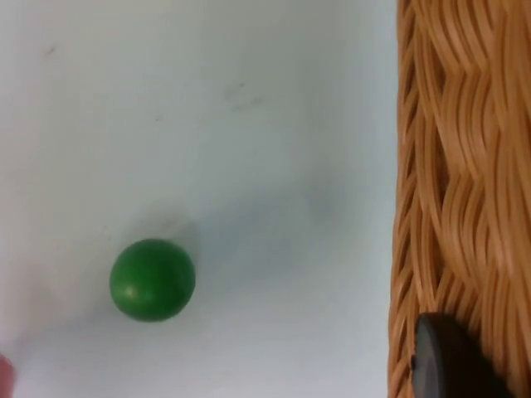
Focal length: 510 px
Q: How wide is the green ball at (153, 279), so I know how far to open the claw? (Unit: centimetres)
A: 4.4 centimetres
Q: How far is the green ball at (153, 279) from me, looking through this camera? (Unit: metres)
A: 0.251 metres
